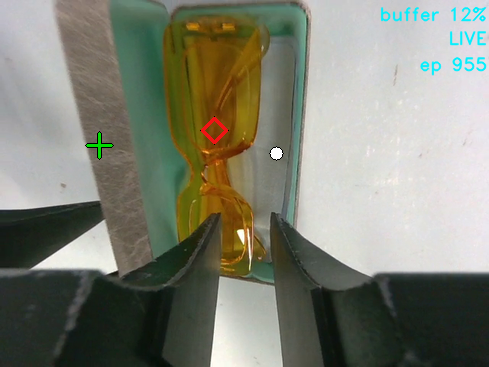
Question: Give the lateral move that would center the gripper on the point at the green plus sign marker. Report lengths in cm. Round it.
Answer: Left by 4 centimeters.

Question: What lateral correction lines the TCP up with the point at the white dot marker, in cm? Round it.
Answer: Right by 2 centimeters.

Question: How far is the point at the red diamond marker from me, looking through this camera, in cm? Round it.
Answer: About 16 centimeters.

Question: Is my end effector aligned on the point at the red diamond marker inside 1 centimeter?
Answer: Nope.

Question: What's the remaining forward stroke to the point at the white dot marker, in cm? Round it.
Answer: About 4 centimeters.

